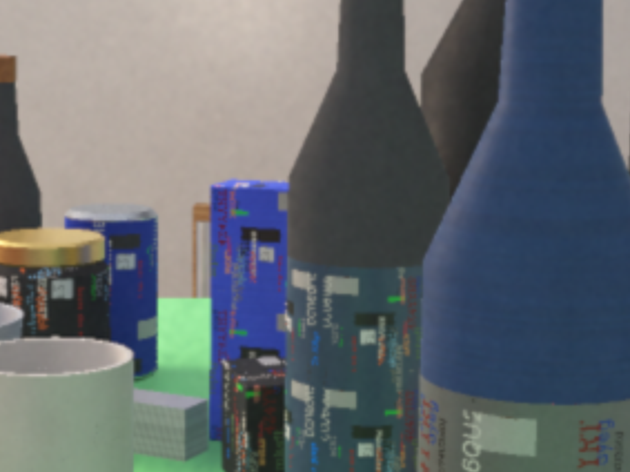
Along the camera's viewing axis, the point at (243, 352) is 0.944 metres out.
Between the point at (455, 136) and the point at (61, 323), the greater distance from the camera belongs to the point at (61, 323).
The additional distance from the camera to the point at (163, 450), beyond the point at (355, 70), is 0.206 metres.
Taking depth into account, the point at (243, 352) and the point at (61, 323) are 0.113 metres apart.
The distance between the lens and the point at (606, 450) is 0.469 metres.
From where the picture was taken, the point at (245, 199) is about 0.930 metres away.
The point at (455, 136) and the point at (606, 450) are 0.317 metres apart.
